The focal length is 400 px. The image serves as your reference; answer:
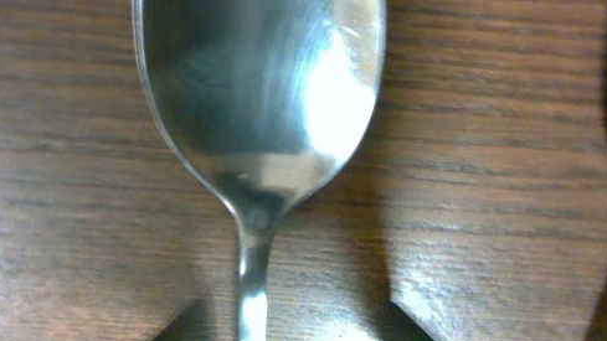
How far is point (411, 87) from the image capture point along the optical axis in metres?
0.08

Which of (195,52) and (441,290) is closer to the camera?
(195,52)

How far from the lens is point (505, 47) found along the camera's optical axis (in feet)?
0.26

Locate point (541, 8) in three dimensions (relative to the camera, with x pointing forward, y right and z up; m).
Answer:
(0.077, 0.045, 0.031)

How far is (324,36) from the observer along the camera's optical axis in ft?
0.23

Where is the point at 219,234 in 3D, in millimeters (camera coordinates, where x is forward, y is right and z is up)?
(89, -19, -14)

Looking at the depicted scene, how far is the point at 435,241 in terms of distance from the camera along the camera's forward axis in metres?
0.09

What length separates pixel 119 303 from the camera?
9.4 cm

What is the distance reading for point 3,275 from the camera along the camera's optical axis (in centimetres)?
9.1

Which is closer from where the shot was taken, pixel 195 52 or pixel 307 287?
pixel 195 52

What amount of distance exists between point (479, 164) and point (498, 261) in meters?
0.02

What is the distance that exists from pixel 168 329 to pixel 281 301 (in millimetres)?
29

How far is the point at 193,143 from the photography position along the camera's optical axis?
76 millimetres

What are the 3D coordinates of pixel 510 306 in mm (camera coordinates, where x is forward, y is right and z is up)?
(97, 49, -33)

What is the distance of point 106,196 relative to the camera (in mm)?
86

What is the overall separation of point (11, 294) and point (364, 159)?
0.09m

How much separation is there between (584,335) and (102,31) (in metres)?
0.13

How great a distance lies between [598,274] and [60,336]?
13.0 centimetres

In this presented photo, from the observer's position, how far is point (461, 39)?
7.8 cm
